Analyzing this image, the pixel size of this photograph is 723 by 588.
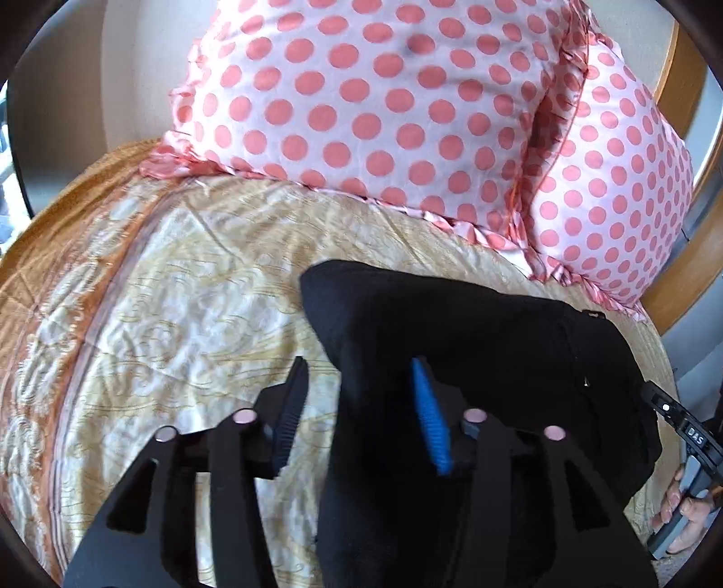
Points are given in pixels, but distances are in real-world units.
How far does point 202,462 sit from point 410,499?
9.7 cm

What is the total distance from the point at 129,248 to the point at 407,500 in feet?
0.91

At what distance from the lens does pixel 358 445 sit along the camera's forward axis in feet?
0.33

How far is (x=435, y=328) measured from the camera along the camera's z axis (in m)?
0.15

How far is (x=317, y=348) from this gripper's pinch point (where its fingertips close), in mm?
51

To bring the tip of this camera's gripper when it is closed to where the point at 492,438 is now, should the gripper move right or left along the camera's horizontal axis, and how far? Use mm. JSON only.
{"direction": "right", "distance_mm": 36}

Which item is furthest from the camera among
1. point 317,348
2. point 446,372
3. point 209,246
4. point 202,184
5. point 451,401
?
point 202,184

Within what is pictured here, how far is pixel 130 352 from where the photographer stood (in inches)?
5.29

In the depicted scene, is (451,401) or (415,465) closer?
(451,401)

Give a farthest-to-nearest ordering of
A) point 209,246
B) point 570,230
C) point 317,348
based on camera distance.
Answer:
1. point 570,230
2. point 209,246
3. point 317,348

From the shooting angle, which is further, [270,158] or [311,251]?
[270,158]

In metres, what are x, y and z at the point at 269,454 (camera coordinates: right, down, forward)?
(-0.025, 0.043, 0.063)

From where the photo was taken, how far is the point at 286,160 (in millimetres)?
260

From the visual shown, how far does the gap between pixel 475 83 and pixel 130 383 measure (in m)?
0.39

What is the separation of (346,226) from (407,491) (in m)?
0.23

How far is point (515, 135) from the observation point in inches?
9.82

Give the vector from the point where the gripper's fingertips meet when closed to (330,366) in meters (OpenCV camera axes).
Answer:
(-0.018, 0.009, 0.037)

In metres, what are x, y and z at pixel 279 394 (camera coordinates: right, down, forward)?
(-0.027, 0.033, 0.086)

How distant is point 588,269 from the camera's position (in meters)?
0.32

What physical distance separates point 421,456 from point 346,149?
0.870 ft

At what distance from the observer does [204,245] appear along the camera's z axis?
0.20 meters

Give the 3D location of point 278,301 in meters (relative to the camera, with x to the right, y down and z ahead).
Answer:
(-0.057, 0.004, 0.188)

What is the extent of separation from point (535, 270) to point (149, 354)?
39.6 centimetres

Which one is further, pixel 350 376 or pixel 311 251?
pixel 311 251

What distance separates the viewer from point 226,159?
264 mm

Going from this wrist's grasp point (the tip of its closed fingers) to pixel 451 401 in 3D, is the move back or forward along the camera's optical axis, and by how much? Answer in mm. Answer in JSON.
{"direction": "back", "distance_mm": 47}

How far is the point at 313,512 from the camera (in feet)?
0.37
